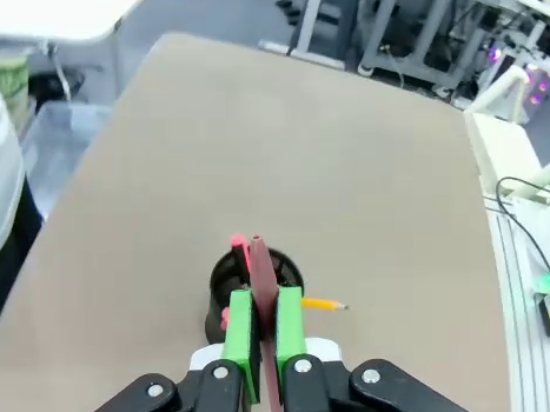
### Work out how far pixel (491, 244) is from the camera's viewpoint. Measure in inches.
about 23.1 in

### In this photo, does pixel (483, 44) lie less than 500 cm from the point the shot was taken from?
yes

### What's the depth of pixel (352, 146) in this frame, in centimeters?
about 65.0 cm

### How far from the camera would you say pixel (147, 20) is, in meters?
about 2.505 m

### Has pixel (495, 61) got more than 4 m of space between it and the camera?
no

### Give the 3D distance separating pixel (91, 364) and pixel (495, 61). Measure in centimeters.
about 264.2 cm

